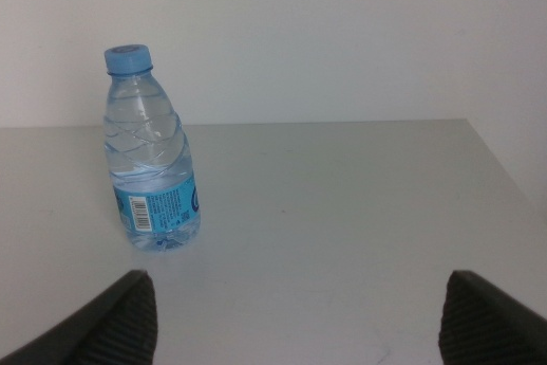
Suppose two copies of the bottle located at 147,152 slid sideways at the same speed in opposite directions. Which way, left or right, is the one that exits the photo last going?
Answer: right
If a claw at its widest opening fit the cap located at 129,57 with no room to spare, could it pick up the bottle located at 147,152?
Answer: no
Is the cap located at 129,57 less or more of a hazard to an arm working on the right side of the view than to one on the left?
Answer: less
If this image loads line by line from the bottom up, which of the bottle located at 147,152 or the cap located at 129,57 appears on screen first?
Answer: the bottle
